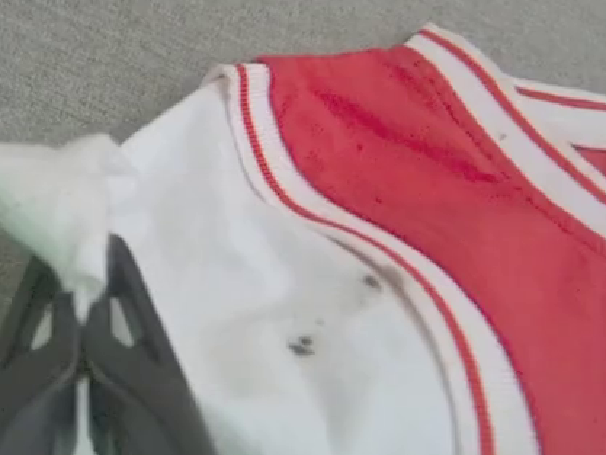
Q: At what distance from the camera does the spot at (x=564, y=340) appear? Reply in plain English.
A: Roughly 8.4 in.
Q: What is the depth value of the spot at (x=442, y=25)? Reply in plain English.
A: I'd say 9.8 in.
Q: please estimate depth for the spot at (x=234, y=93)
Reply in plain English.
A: I'd estimate 6.9 in.
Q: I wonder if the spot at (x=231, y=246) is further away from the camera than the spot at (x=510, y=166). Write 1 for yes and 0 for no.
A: 0
